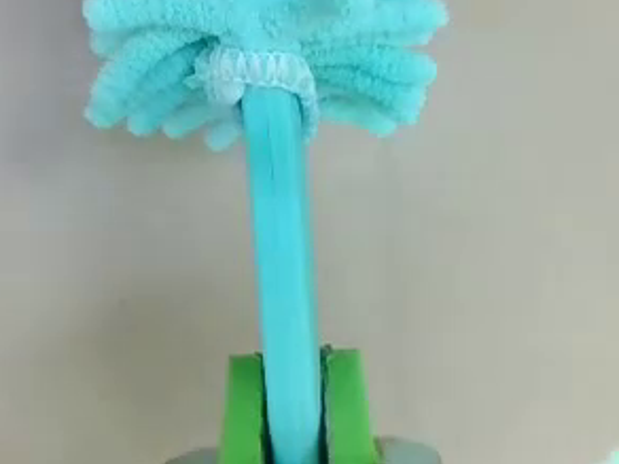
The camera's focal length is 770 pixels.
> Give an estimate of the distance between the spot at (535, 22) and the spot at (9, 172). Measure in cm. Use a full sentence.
distance from the spot at (535, 22) to the spot at (9, 172) is roughly 23.0 centimetres
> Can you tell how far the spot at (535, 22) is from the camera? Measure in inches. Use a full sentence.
Seen from the camera, the spot at (535, 22) lies at a depth of 12.7 inches.
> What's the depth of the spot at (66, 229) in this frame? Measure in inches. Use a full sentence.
The spot at (66, 229) is at a depth of 11.2 inches.
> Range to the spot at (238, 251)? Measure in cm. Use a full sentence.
In camera coordinates, the spot at (238, 251) has a depth of 30.4 centimetres.
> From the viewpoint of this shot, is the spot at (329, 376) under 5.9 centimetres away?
no
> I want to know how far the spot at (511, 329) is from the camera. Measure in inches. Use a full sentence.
The depth of the spot at (511, 329) is 13.4 inches.
